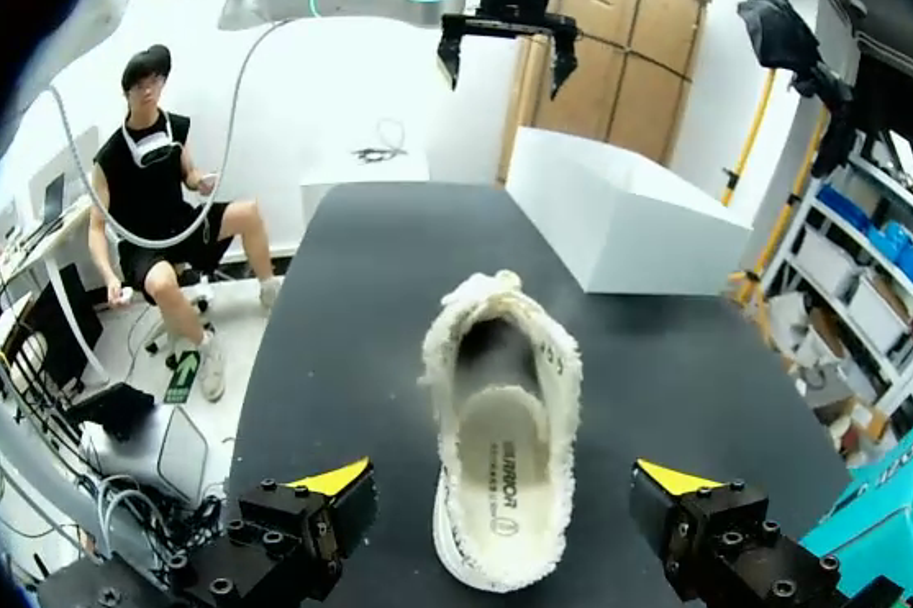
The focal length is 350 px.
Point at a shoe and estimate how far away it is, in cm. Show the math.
Location: (502, 431)
Edges: (436, 426), (575, 436)
Size in pixels = sqrt((575 - 436)^2 + (436 - 426)^2) = 139 px
Actual size ≈ 7.6 cm
Distance = focal length * actual size / size in pixels = 350 * 7.6 / 139 = 19.1 cm
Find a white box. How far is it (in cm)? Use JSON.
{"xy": [638, 204], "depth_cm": 35.1}
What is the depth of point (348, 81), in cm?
96.8
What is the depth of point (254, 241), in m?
1.021
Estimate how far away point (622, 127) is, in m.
1.230
